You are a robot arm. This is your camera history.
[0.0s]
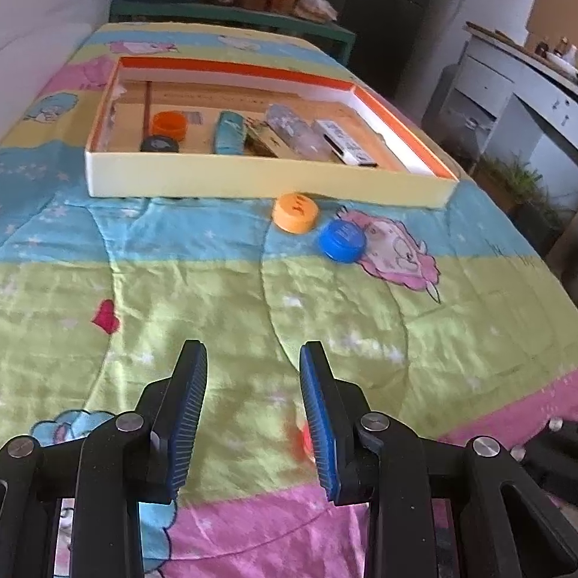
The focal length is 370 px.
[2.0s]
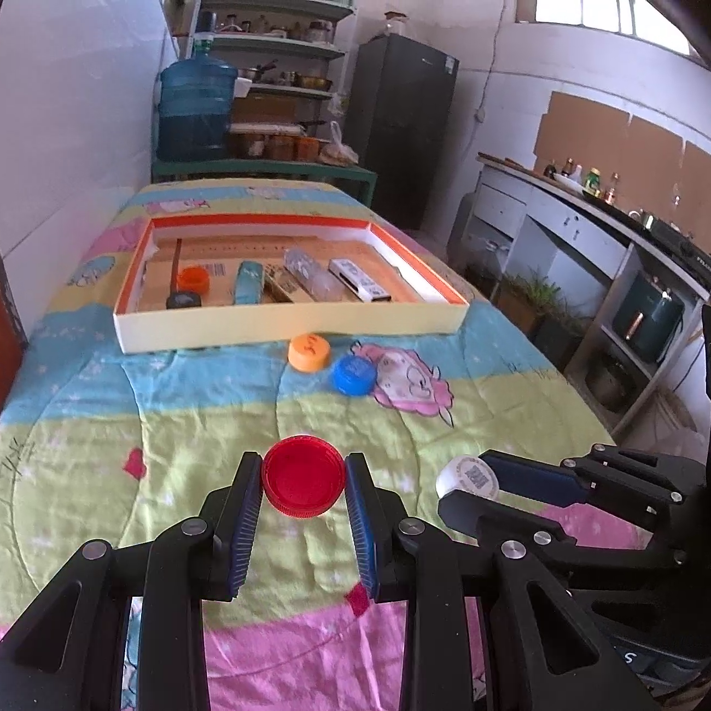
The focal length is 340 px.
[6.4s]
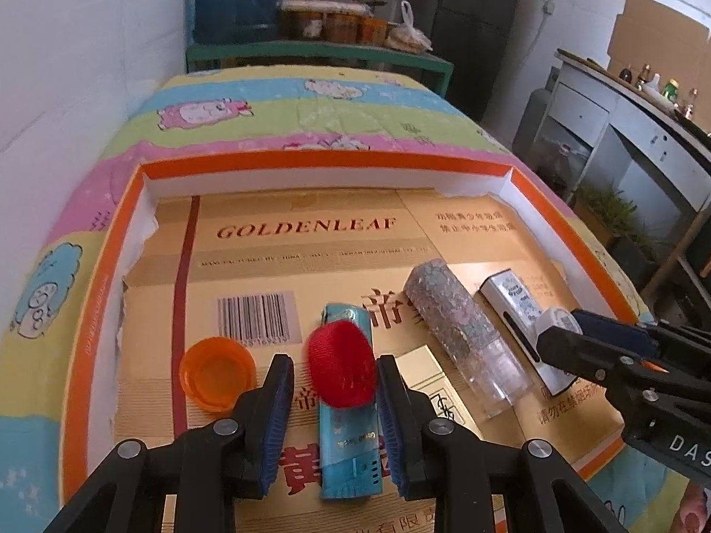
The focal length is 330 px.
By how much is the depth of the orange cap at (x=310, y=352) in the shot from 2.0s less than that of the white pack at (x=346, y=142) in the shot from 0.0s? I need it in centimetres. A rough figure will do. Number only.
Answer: 10
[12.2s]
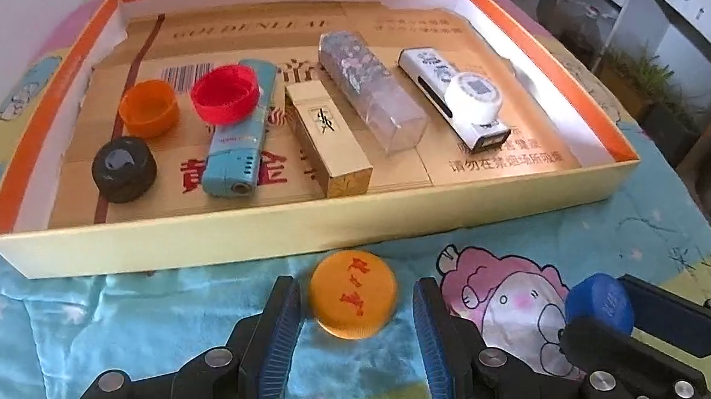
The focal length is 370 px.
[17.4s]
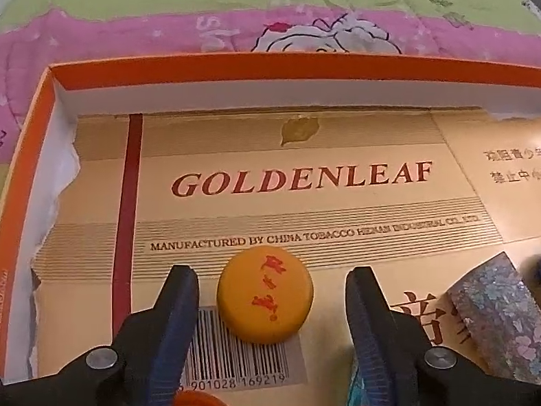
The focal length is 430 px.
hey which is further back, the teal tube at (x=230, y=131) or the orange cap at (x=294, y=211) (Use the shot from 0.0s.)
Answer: teal tube
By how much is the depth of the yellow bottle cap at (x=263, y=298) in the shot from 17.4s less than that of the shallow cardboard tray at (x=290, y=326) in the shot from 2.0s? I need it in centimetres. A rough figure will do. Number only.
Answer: 13
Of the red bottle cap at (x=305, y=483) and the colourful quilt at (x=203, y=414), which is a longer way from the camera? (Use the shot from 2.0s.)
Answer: colourful quilt
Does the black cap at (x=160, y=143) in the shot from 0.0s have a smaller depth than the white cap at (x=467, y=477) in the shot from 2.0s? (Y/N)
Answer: N
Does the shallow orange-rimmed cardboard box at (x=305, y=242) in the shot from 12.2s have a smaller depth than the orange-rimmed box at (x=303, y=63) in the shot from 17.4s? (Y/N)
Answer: Y
